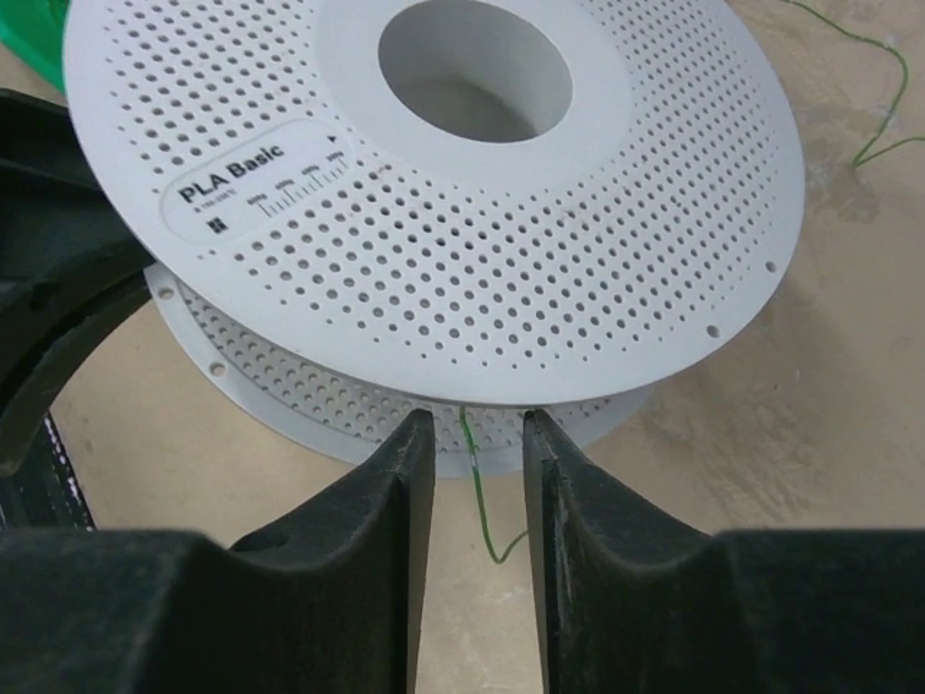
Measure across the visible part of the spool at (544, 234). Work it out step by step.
Real span: about 16.0 cm
Opposite edges: (138, 234), (798, 234)
Span in the image = 798 - 138 = 660 px
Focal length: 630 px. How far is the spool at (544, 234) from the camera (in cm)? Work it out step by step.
Depth = focal length * real span / span in the image = 630 * 16.0 / 660 = 15.3 cm
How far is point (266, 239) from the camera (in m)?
0.131
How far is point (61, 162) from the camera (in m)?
0.186
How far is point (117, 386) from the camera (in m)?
0.443
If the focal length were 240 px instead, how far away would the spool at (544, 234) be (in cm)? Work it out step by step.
Depth = focal length * real span / span in the image = 240 * 16.0 / 660 = 5.8 cm
